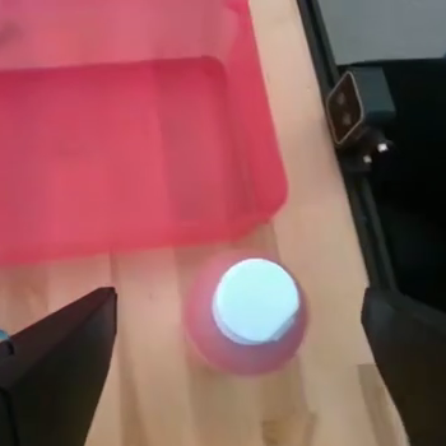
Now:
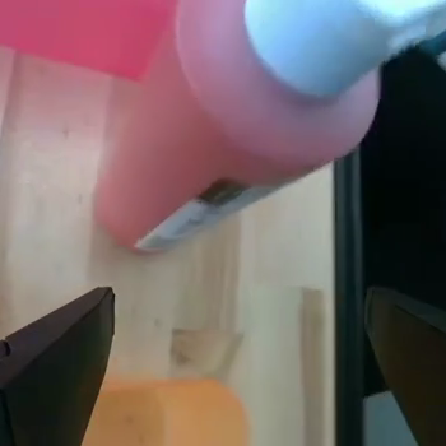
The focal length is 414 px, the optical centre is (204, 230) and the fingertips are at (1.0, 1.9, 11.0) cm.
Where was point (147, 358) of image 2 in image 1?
out of view
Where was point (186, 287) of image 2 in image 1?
[263, 387]
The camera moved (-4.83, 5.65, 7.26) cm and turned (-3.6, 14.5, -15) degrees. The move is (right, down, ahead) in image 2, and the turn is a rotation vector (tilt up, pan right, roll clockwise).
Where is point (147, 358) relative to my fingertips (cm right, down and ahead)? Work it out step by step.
Match in image 1: out of view, so can't triangulate
Depth by eye ~ 19.5 cm
Right of the camera = (x - centre x) * depth / focal length = (147 - 204) * 19.5 / 414 = -2.7 cm
Down from the camera = (y - centre y) * depth / focal length = (358 - 230) * 19.5 / 414 = 6.0 cm
Offset = (right, down, depth) - fingertips = (-2.7, 6.0, 19.5) - (1.0, 1.9, 11.0) = (-3.7, 4.1, 8.5) cm
Between the fingers? no
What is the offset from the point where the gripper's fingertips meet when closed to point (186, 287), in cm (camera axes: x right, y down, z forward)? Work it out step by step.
Match in image 1: (263, 387)
Lens distortion: small
Without the rotation = (263, 387) rotated by (3.6, -14.5, 15) degrees = (120, 355)
Disparity in y = 355 - 287 = 68 px
Pixels from centre = 355 - 230 = 125 px
Depth = (focal length * move down - pixels from centre * move ahead) / disparity = (414 * 5.65 - 125 * 7.26) / 68 = (2339.1 - 907.5) / 68 = 1431.6 / 68 = 21.1 cm
Right of the camera = (x - centre x) * depth / focal length = (186 - 204) * 21.1 / 414 = -0.9 cm
Down from the camera = (y - centre y) * depth / focal length = (287 - 230) * 21.1 / 414 = 2.9 cm
Offset = (right, down, depth) - fingertips = (-0.9, 2.9, 21.1) - (1.0, 1.9, 11.0) = (-1.9, 1.0, 10.1) cm
Between the fingers? no
